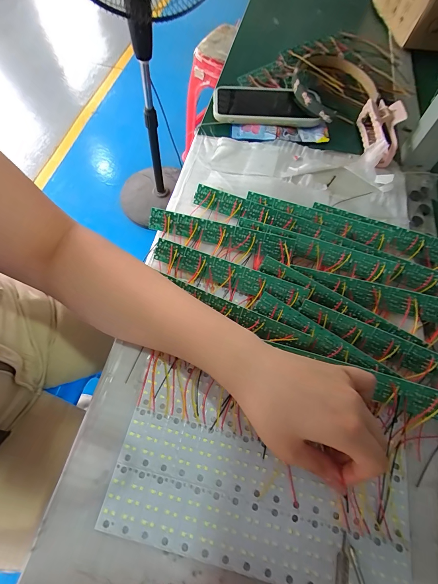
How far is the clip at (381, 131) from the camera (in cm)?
40.0
